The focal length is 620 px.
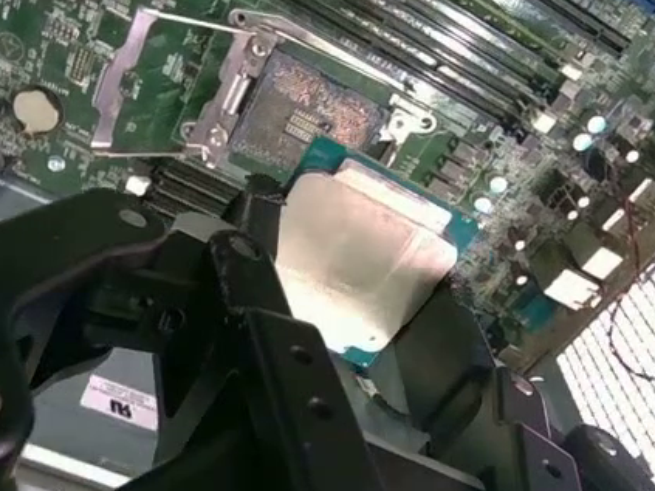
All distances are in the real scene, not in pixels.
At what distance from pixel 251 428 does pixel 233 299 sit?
24mm

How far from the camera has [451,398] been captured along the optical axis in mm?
126

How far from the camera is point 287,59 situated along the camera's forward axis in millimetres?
268

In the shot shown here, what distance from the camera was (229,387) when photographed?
0.293ft

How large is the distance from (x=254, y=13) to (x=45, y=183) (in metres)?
0.134

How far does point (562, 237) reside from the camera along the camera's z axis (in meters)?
0.319

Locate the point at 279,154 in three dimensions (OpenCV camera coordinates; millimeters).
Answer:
(-22, -42, 289)

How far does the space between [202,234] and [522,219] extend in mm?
231

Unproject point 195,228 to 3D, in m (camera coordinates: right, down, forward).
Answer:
(-0.026, -0.003, 0.120)

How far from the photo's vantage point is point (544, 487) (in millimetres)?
86

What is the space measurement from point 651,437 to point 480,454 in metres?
0.179

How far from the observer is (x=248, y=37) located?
26.5 cm

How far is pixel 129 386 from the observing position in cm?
23.9

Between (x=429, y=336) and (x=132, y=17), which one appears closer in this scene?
(x=429, y=336)

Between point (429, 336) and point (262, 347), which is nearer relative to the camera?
point (262, 347)

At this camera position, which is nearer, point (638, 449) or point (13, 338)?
point (13, 338)

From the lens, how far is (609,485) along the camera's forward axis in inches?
4.04
